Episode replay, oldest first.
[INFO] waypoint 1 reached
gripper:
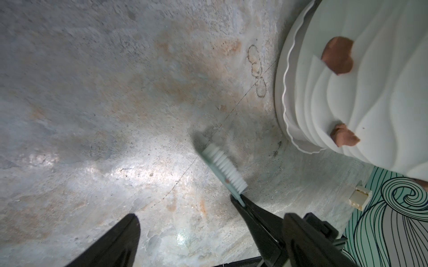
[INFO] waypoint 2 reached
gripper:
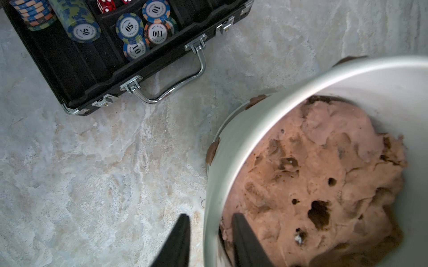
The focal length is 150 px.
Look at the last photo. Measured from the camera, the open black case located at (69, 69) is 216 mm away.
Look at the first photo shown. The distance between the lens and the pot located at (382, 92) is 112 mm.
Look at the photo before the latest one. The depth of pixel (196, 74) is 148 mm.
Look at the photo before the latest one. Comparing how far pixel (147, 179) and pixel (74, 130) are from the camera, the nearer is pixel (74, 130).
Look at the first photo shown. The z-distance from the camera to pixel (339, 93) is 136 mm.
